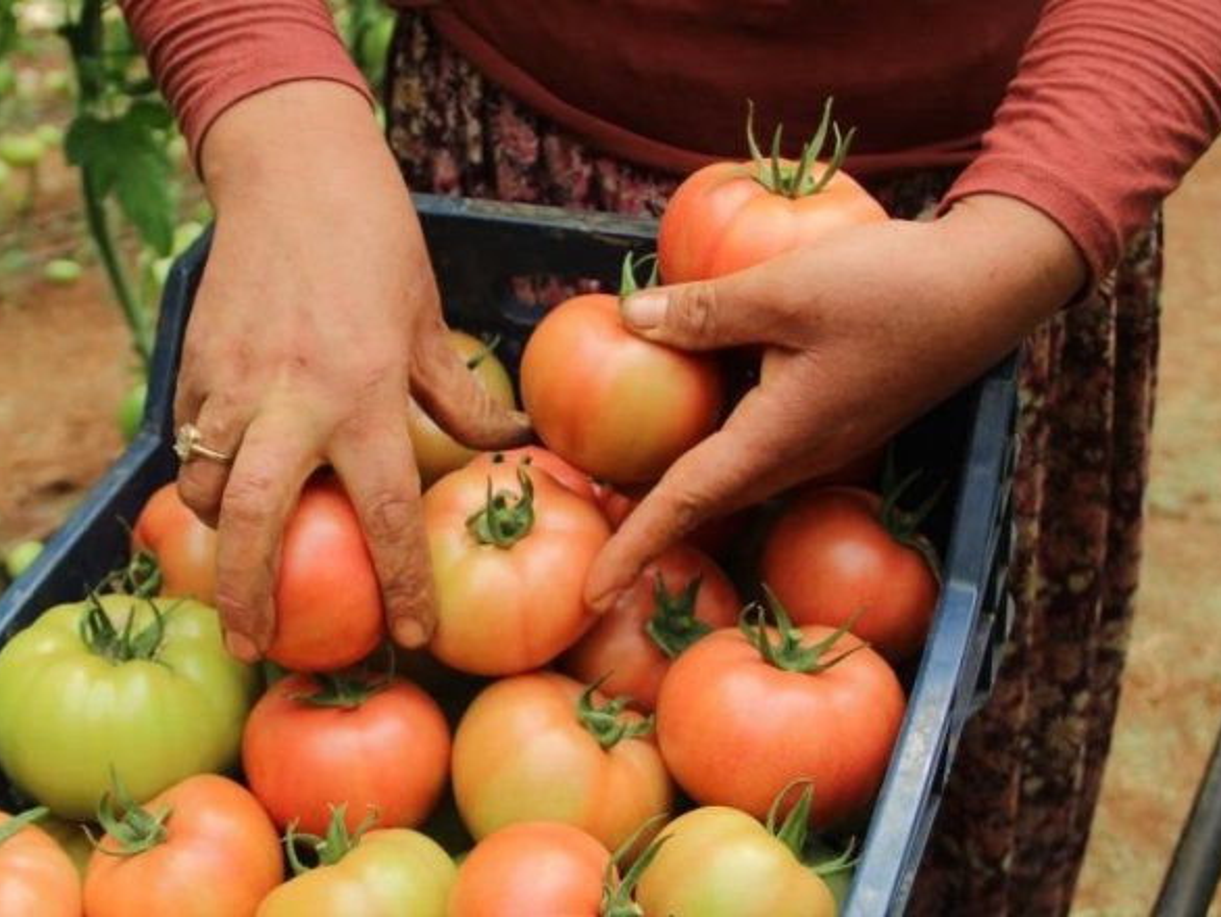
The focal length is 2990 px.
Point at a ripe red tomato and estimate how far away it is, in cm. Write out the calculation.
Location: (780, 717)
Edge pixels: (657, 713), (899, 724)
Apparent size = √((899 - 657)² + (724 - 713)²) = 242 px
Real size ≈ 7.7 cm
Distance = focal length × real size / apparent size = 2990 × 7.7 / 242 = 95.1 cm
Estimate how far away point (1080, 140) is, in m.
0.970
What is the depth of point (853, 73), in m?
1.121
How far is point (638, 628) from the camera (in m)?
1.019
